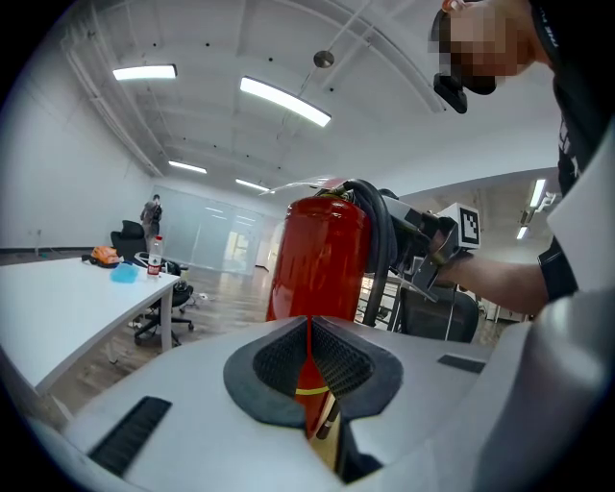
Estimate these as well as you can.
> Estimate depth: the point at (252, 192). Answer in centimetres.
Around 526.5 cm
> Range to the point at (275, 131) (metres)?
Around 2.902 m
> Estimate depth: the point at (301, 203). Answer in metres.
Around 0.181 m
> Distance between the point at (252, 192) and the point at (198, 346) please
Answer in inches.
Around 237.1 in
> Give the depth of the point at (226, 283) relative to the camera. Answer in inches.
Around 135.2 in
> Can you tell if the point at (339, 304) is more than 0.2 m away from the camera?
No
